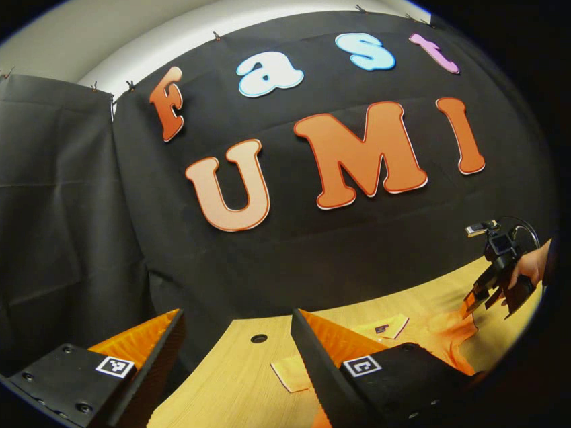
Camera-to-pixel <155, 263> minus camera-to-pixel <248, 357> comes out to 11.4 inches.
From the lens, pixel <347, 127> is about 24.0 inches away.
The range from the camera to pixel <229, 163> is 26.9 inches.
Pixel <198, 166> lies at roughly 27.4 inches from the camera.
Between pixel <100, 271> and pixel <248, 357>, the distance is 24.5 inches.
